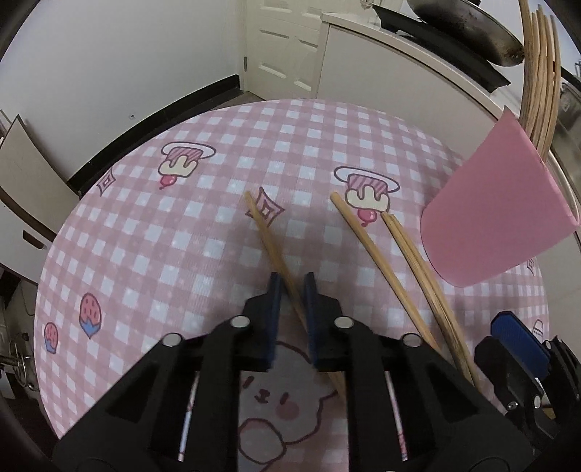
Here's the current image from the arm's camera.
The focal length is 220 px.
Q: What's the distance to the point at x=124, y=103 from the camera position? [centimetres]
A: 87.7 centimetres.
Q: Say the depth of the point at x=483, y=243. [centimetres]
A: 9.3 centimetres.
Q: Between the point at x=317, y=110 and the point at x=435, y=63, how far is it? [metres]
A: 0.231 metres.
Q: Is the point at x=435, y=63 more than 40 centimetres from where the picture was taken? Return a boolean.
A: False
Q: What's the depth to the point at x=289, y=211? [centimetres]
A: 14.8 centimetres.
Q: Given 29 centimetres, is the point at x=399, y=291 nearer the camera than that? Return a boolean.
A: True
